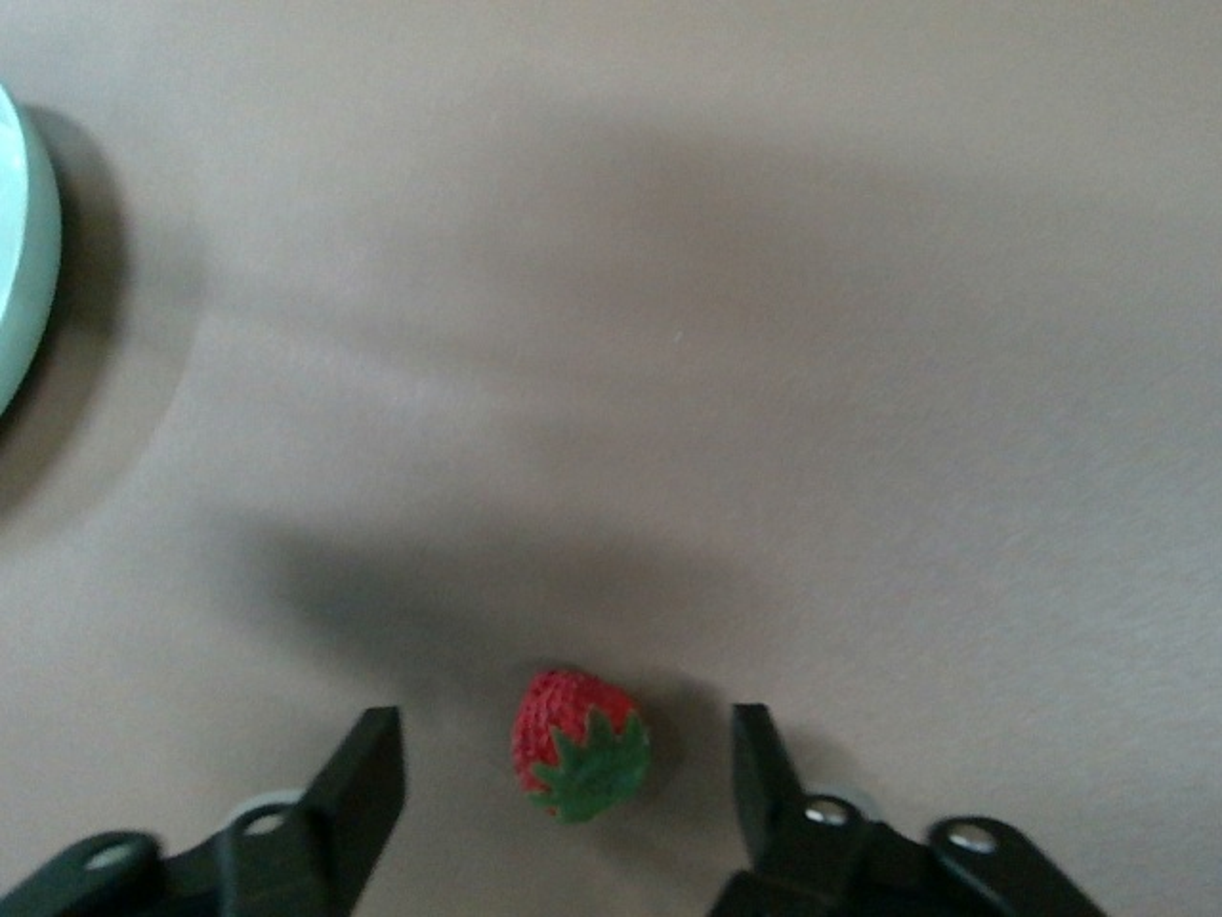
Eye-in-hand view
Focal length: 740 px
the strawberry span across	1.2 inches
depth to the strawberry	6.6 inches
